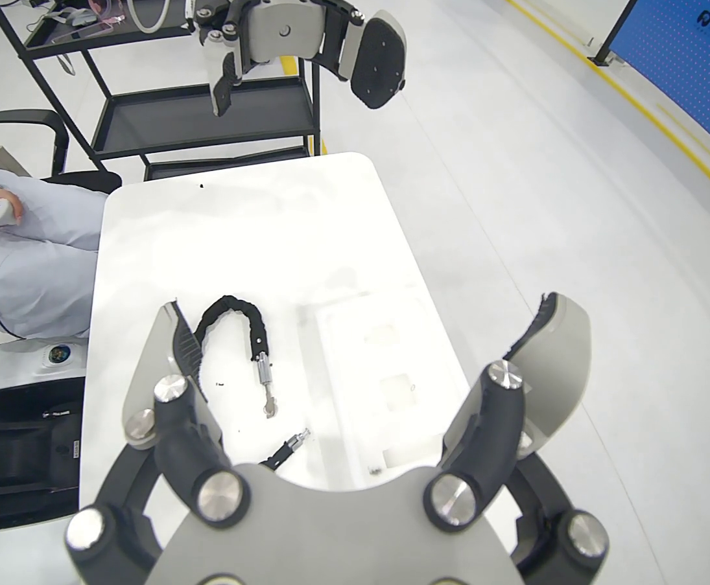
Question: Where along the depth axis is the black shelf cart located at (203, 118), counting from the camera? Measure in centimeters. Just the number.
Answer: 106

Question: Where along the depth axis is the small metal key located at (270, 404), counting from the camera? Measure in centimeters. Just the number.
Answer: 48

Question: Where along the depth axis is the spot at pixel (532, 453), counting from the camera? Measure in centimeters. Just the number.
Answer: 8

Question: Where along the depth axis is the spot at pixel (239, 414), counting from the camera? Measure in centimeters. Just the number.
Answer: 47

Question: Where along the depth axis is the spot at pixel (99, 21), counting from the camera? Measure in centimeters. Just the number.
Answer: 78

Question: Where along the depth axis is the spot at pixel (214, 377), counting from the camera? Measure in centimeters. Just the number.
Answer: 49

